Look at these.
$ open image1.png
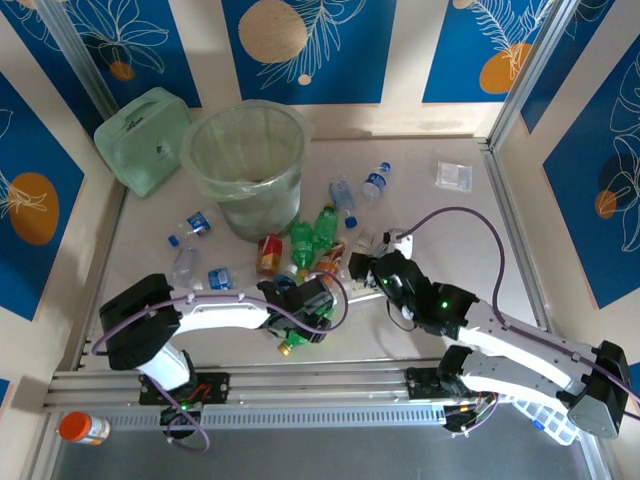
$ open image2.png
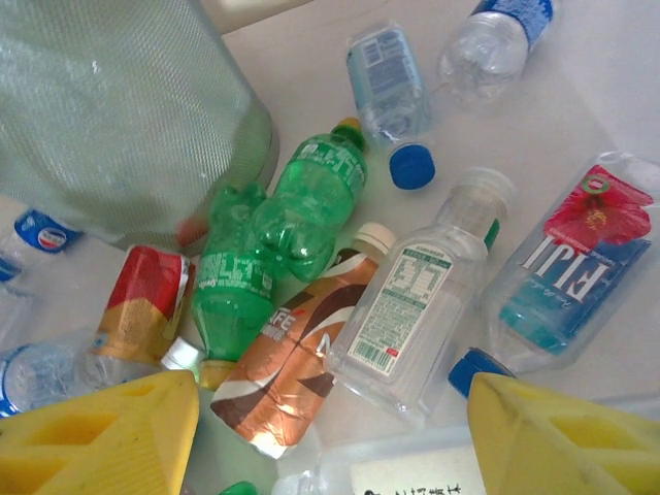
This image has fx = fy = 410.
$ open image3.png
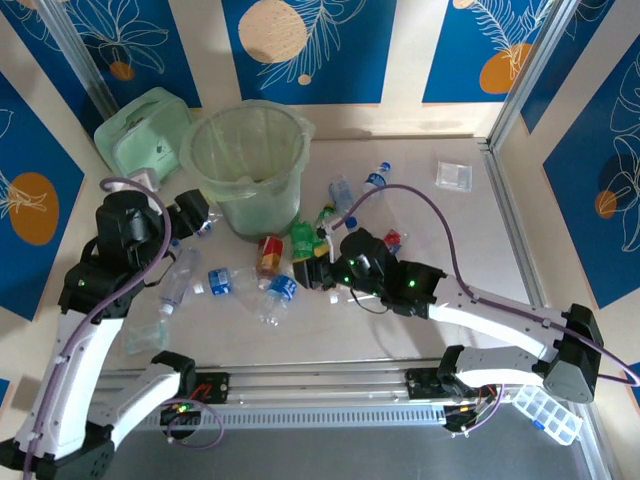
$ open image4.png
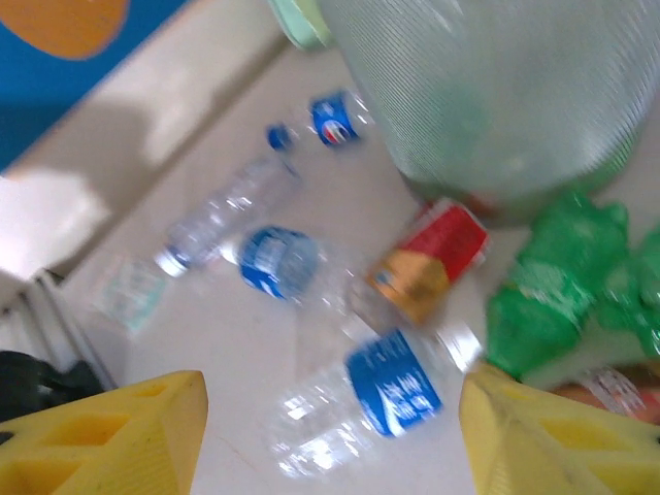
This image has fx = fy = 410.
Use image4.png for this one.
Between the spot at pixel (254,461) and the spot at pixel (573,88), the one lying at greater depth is the spot at pixel (254,461).
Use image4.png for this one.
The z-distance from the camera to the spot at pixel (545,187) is 29.9 cm.
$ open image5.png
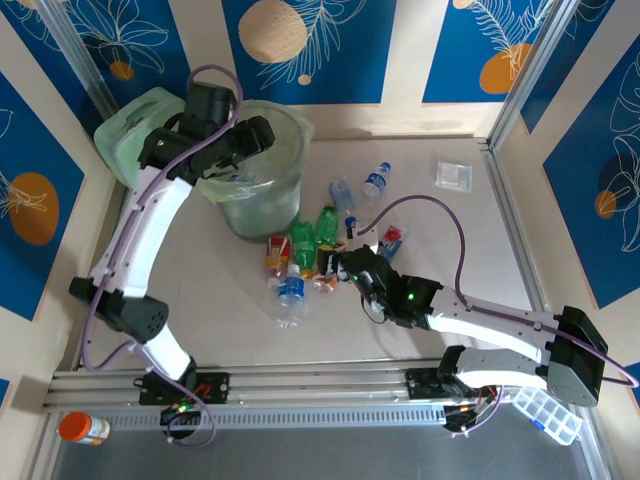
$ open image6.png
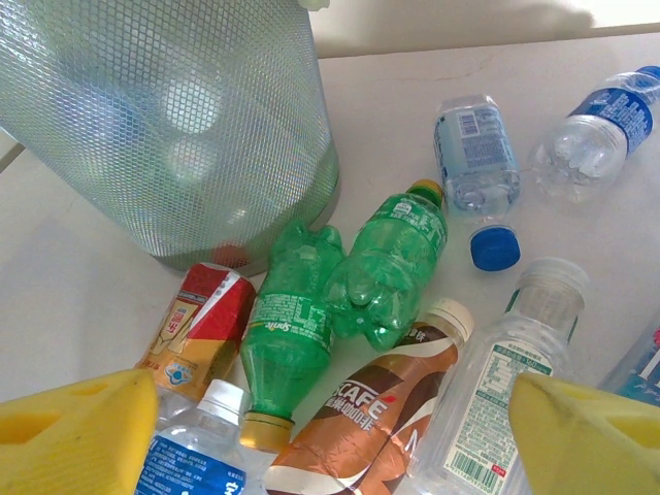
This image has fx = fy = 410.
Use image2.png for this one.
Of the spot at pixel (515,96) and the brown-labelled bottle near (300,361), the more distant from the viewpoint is the spot at pixel (515,96).
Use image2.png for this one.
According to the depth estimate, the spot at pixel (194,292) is 29.3 cm from the camera.
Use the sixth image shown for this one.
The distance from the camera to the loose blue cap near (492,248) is 28.3 cm.
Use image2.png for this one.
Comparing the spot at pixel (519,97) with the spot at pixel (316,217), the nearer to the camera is the spot at pixel (316,217).
